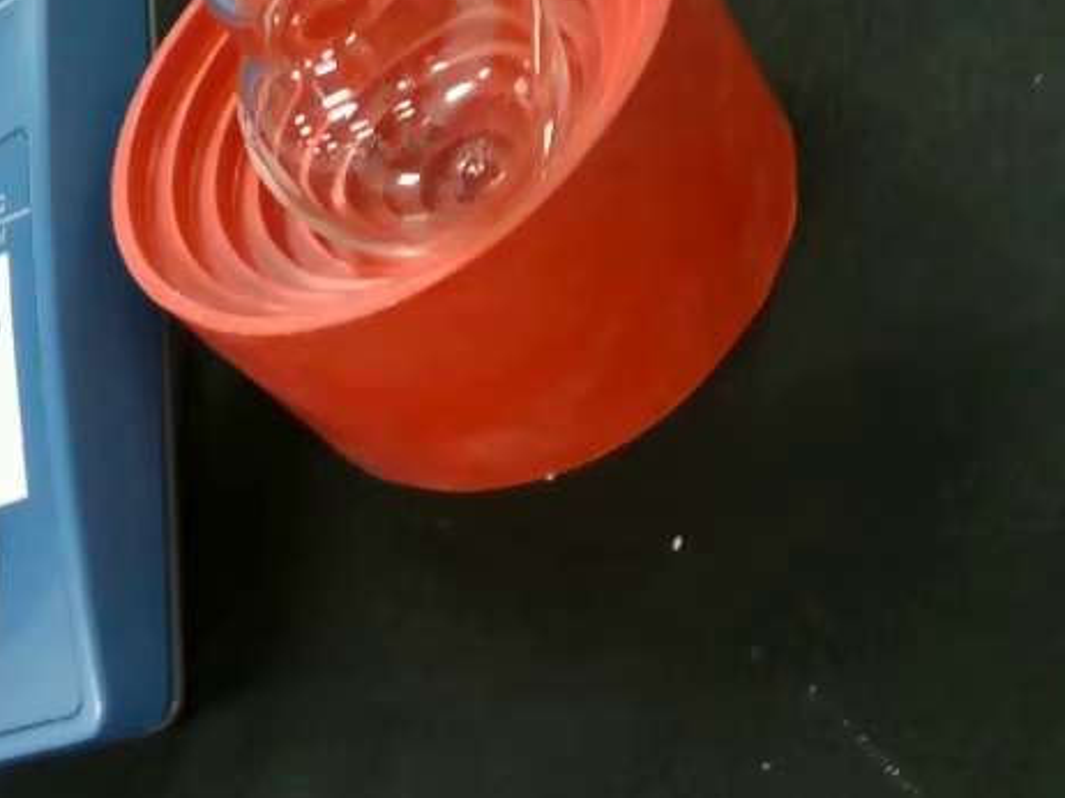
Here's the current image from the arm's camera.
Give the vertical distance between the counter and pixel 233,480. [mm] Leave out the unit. 0
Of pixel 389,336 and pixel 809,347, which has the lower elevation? pixel 809,347
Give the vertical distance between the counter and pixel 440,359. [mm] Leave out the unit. 33
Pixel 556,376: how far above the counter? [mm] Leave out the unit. 20
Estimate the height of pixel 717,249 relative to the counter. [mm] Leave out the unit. 16
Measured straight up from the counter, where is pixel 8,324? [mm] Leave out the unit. 46
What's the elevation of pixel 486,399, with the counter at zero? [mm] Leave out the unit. 22
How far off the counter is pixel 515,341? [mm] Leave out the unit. 30
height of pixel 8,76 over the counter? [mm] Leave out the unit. 59
